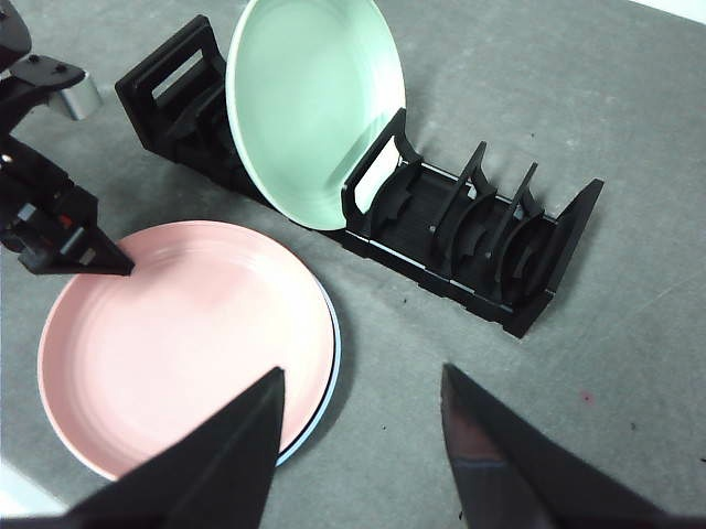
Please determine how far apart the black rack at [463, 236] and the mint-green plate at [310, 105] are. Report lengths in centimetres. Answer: 17.3 cm
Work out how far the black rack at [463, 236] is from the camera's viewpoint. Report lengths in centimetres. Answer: 43.9 cm
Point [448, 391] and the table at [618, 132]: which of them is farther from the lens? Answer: the table at [618, 132]
